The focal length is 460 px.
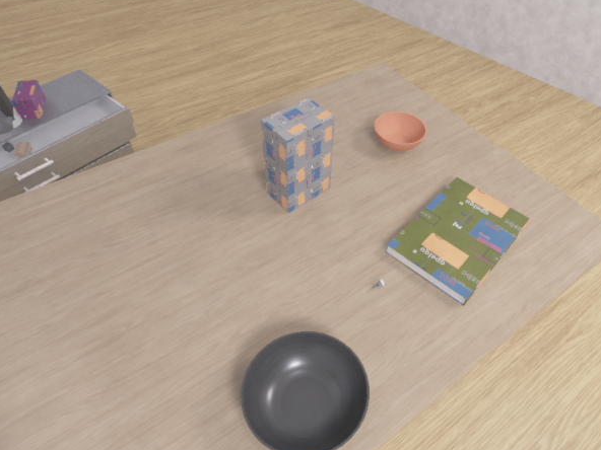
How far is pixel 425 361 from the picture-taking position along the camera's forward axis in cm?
64.4

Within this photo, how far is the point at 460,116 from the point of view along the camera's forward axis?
250.5 centimetres

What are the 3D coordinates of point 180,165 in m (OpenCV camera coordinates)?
(-0.227, -0.114, 0.908)

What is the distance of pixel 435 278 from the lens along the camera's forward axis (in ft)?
2.349

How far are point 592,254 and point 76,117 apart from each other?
1.872 metres

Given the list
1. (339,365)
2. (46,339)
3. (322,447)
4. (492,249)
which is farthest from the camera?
(492,249)

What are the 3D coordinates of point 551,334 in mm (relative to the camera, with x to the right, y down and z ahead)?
(948, 415, 1638)

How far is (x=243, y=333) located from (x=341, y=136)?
484 millimetres

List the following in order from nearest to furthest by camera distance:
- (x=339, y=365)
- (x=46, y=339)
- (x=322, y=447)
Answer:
(x=322, y=447), (x=339, y=365), (x=46, y=339)

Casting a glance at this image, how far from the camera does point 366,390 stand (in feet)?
1.879

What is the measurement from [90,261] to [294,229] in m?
0.327

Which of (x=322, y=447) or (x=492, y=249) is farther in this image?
(x=492, y=249)

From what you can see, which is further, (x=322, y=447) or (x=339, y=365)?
(x=339, y=365)

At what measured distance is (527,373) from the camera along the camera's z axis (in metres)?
1.545

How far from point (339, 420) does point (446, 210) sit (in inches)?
16.28

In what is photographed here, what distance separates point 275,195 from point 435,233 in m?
0.290

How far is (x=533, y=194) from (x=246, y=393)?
653 millimetres

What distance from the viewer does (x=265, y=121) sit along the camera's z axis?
73.1 centimetres

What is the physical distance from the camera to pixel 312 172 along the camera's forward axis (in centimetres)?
79.8

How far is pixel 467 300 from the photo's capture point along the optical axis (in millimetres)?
697

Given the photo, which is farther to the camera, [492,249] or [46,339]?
[492,249]

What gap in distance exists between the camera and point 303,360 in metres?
0.636

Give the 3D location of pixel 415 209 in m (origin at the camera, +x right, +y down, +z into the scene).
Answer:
(0.215, -0.030, 0.834)
